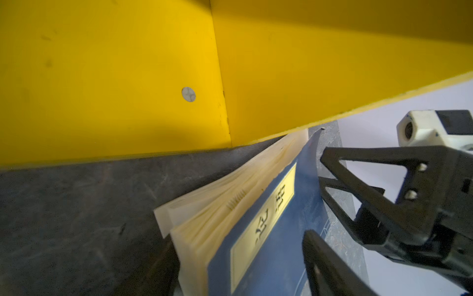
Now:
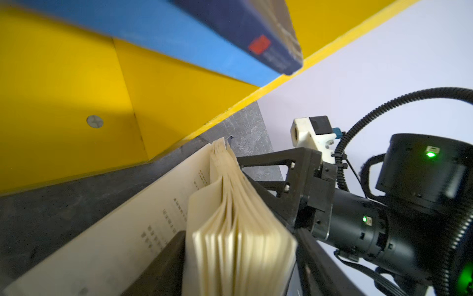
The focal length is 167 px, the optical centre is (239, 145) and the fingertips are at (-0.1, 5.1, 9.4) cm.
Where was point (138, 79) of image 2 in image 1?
[237, 50]
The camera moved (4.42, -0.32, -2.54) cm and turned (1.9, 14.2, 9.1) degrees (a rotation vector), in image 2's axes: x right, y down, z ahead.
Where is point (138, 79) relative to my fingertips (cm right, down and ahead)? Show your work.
Same point in image 1: (237, 50)
Lens distortion: small
With the camera's turn undone = (237, 50) rotated by (-1.9, -14.2, -9.1) degrees = (180, 58)
Disparity in x = 180 − 138 = 42 px
Pixels from centre = 180 − 239 = -59 px
Depth = (focal length × move right − pixels from centre × move ahead) ÷ disparity = (167 × 4.42 − (-59) × (-2.54)) ÷ 42 = (738.14 − 149.86) ÷ 42 = 588.28 ÷ 42 = 14.0 cm
Right of the camera ≈ -8.5 cm
Down from the camera ≈ -5.2 cm
From the fingertips = (right, down, depth) − fingertips = (-8.5, -5.2, 14.0) − (-0.1, 5.1, 9.4) = (-8.4, -10.3, 4.6) cm
Would the fingertips close on that exact spot? no
